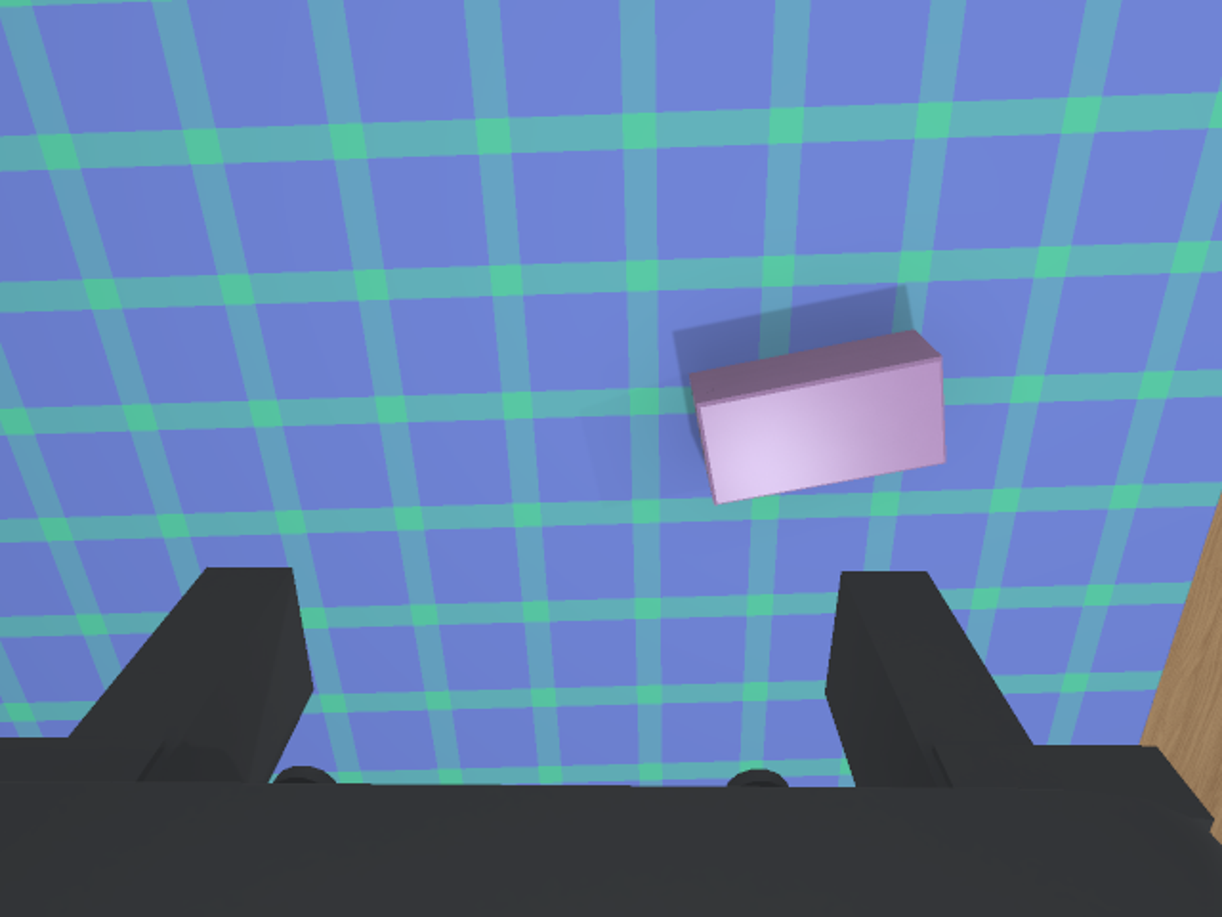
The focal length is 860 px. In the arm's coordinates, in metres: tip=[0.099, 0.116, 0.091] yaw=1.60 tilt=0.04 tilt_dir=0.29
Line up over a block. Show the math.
Block: pixel (821, 417)
Going straight down, the gripper lands at: (591, 278)
Offset right in the image ≈ 0.073 m
Offset up in the image ≈ -0.036 m
Image right, in the arm's axes = (cos(yaw), sin(yaw)) = (cos(1.60), sin(1.60)) = (-0.029, 1.000)
Image up, in the arm's axes = (-sin(yaw), cos(yaw)) = (-1.000, -0.029)
Move = offset right × image right + offset up × image up = 0.073 × (-0.029, 1.000) + (-0.036) × (-1.000, -0.029) = (0.034, 0.074) m
New position = tip + move = (0.099, 0.116) + (0.034, 0.074) = (0.133, 0.190) m
Length of the move = √(0.034² + 0.074²) = 0.081 m
Lined up before the move (within 0.02 m)? 0.081 ≥ 0.02, so no
